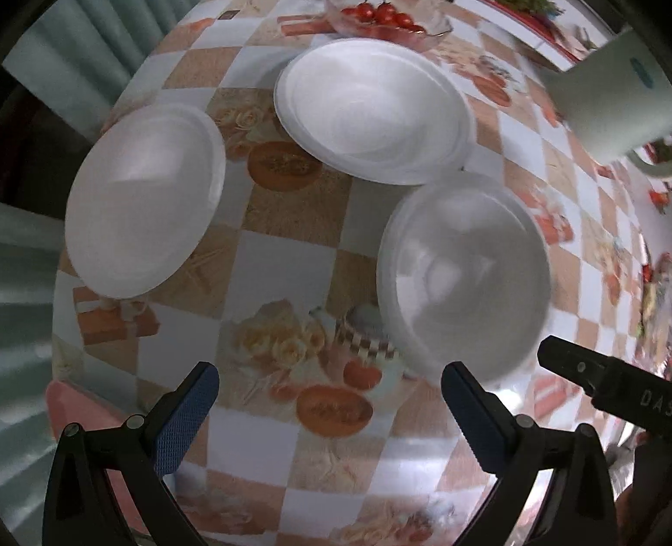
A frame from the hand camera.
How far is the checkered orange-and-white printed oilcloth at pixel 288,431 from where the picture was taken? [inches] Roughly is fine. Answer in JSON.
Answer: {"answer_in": 6}
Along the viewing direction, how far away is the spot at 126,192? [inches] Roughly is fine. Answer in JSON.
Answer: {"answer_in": 6}
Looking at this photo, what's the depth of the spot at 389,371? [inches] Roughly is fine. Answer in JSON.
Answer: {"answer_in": 7}
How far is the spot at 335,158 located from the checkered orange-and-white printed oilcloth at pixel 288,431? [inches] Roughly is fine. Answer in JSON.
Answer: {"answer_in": 7}
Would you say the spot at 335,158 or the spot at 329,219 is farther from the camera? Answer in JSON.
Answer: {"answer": "spot at 329,219"}
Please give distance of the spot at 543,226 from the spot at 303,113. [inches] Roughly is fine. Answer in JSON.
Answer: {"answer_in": 9}
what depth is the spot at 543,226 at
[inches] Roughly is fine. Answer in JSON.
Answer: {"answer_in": 8}
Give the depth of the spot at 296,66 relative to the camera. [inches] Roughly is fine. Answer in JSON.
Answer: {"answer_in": 5}
